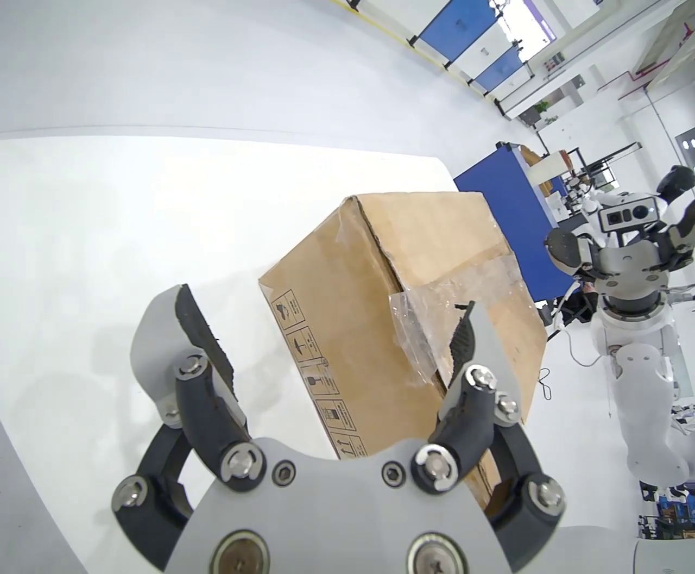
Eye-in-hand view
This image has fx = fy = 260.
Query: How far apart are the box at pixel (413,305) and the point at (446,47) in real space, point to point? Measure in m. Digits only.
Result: 4.94
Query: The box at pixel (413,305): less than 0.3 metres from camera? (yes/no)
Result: Yes.
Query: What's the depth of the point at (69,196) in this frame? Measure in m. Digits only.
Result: 0.20
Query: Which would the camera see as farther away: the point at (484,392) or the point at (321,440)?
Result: point at (321,440)
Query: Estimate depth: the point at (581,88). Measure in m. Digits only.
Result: 4.19
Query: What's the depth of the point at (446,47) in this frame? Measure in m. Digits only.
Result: 3.42
